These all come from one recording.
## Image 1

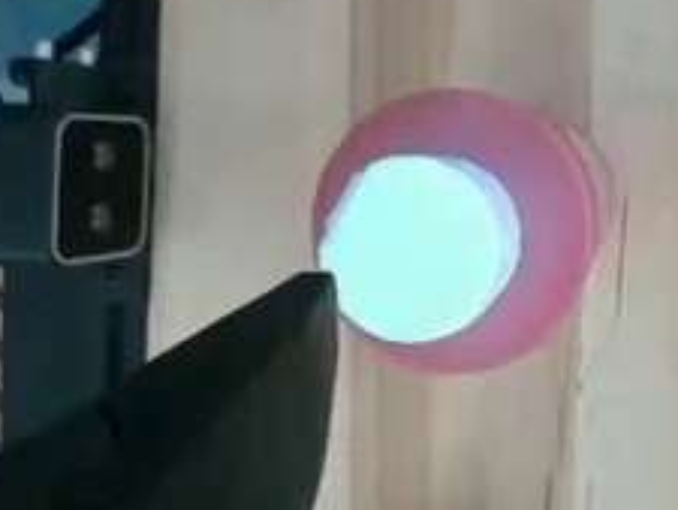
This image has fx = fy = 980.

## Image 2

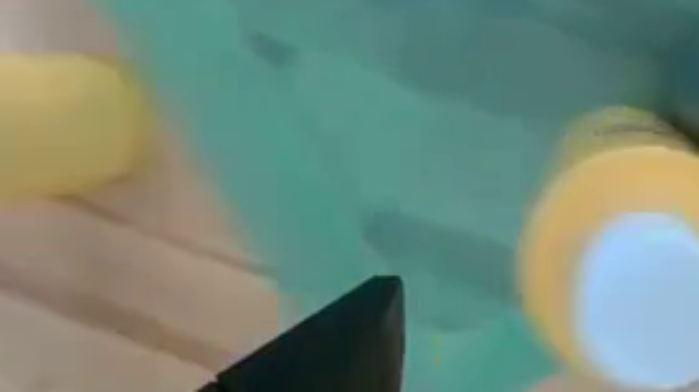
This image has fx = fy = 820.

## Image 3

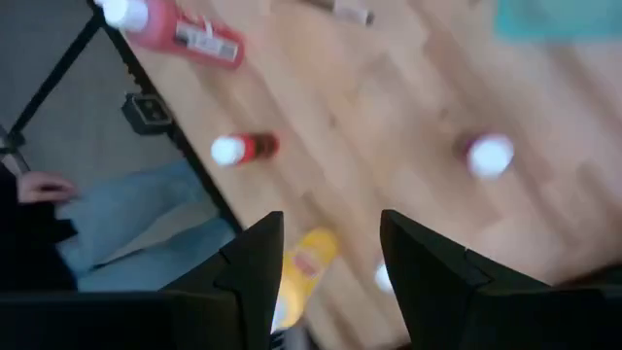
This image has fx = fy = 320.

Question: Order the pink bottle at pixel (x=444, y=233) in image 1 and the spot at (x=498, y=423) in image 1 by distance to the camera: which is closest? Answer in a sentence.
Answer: Comparing how far the pink bottle at pixel (x=444, y=233) in image 1 and the spot at (x=498, y=423) in image 1 are from the camera, the nearer is the pink bottle at pixel (x=444, y=233) in image 1.

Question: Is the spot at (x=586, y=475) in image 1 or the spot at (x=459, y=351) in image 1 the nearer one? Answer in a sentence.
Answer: Comparing the spot at (x=586, y=475) in image 1 with the spot at (x=459, y=351) in image 1, the nearer to the camera is the spot at (x=459, y=351) in image 1.

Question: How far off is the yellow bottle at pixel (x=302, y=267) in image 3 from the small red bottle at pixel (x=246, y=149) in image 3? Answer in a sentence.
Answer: Going straight from the small red bottle at pixel (x=246, y=149) in image 3 to the yellow bottle at pixel (x=302, y=267) in image 3 covers 131 mm.

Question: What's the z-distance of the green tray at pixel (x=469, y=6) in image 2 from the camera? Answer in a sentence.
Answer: Judging by eye, the green tray at pixel (x=469, y=6) in image 2 is 290 mm from the camera.

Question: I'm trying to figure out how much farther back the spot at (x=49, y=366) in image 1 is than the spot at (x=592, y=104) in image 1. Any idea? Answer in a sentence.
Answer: The depth of the spot at (x=49, y=366) in image 1 exceeds that of the spot at (x=592, y=104) in image 1 by 62 mm.

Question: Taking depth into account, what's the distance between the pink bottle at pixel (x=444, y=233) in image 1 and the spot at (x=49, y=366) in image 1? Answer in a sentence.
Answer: The distance from the pink bottle at pixel (x=444, y=233) in image 1 to the spot at (x=49, y=366) in image 1 is 239 mm.

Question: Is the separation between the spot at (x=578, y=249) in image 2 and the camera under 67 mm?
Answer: no

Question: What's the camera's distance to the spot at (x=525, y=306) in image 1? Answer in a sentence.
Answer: The spot at (x=525, y=306) in image 1 sits 160 mm from the camera.

